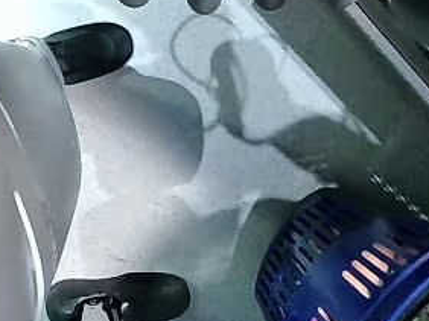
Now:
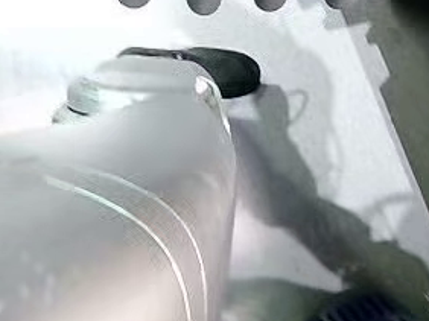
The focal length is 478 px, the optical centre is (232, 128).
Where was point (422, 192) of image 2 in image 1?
[331, 87]
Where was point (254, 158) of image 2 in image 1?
[160, 115]
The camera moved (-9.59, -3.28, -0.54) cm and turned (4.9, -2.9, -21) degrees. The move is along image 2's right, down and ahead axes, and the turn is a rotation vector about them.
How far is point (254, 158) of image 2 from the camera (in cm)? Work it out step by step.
In image 1: (160, 115)
Lens distortion: small
Without the rotation = (160, 115) rotated by (-4.9, 2.9, 21) degrees = (186, 135)
Shift in x = 186 − 254 = -68 px
Pixels from centre = 186 − 232 = -46 px
Depth = (focal length × move right − pixels from centre × move ahead) / shift = (478 × (-9.59) − (-46) × (-0.54)) / (-68) = (-4584.02 − 24.84) / (-68) = -4608.86 / (-68) = 67.8 cm
